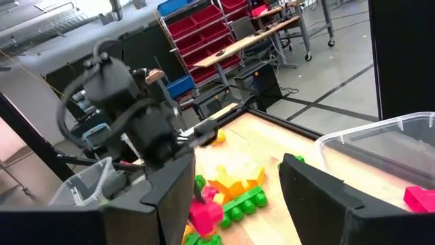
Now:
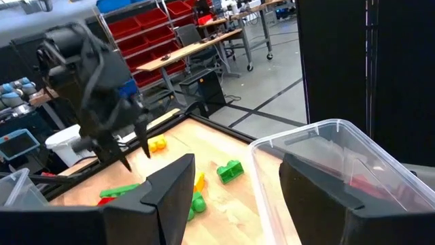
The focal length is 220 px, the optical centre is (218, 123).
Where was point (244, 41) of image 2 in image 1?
[301, 29]
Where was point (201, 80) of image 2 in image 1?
[256, 73]
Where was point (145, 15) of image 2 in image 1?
[200, 13]
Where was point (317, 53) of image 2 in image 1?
[394, 34]
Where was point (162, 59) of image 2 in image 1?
[217, 55]
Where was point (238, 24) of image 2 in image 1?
[295, 11]
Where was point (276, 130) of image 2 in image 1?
[340, 124]
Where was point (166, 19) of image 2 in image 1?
[220, 14]
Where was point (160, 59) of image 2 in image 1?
[215, 55]
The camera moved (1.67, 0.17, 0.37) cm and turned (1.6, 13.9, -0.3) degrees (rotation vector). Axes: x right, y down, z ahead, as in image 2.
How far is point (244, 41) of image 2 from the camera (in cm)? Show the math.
Same point in image 1: (301, 29)
Lens distortion: small
Without the rotation = (301, 29) rotated by (-1.6, -13.9, 0.3) degrees = (244, 42)
Parallax in y = 42 − 41 = 1 px, too small to triangulate
Depth ≈ 390.7 cm
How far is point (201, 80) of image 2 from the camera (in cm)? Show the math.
Same point in image 1: (256, 73)
Lens distortion: small
Without the rotation = (256, 73) rotated by (-1.6, -13.9, 0.3) degrees = (202, 80)
Parallax in x = 202 − 201 = 1 px, too small to triangulate
Depth ≈ 292.6 cm
